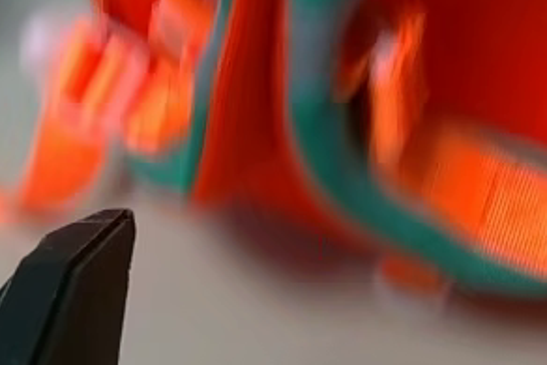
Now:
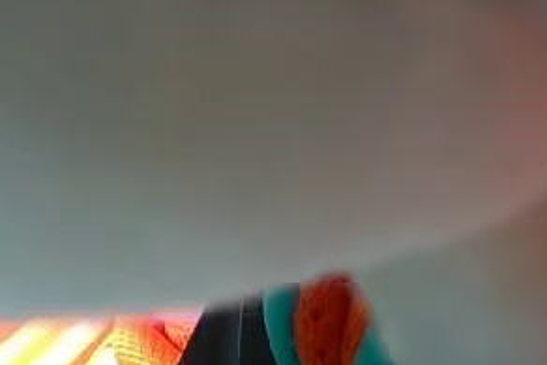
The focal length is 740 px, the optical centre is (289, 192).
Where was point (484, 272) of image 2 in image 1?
out of view
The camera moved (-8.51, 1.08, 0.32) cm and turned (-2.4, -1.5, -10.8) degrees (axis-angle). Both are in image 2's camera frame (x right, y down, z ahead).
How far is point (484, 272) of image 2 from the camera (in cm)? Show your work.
Same point in image 1: out of view, so can't triangulate
Depth ≈ 7.1 cm
